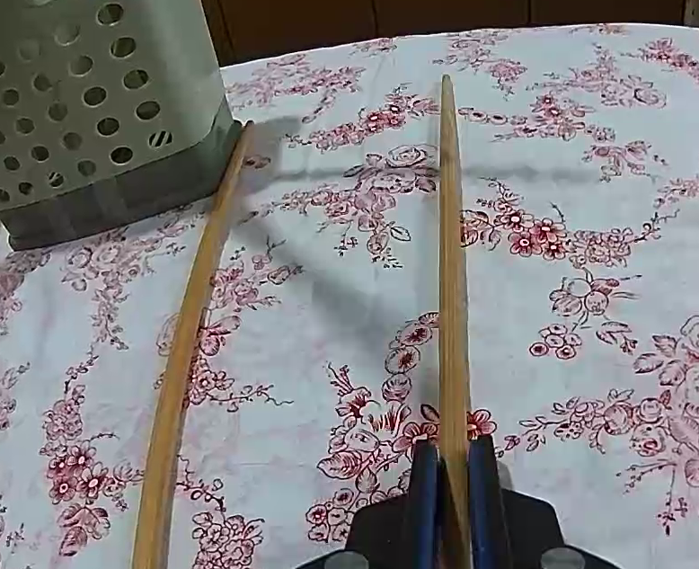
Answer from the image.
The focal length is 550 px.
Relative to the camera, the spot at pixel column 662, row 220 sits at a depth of 17 cm.
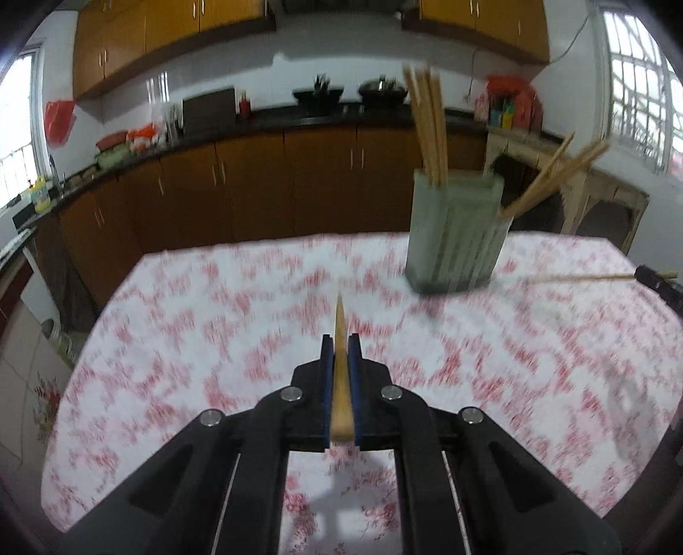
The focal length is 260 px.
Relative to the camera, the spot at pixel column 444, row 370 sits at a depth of 24 cm.
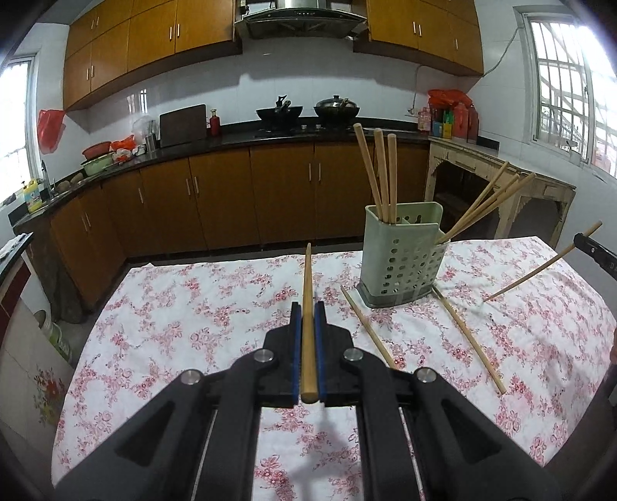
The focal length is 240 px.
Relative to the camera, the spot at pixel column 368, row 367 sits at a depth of 7 cm.
